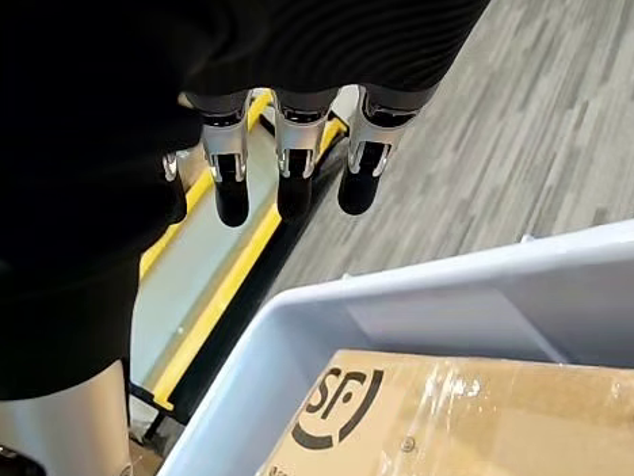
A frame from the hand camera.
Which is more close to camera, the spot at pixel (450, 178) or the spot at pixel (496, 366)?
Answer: The spot at pixel (496, 366), by the look of it.
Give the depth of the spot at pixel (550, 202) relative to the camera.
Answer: Somewhere near 916 millimetres.
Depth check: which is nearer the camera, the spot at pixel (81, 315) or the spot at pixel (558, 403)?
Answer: The spot at pixel (81, 315), I think.
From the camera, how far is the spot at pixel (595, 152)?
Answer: 919 millimetres.
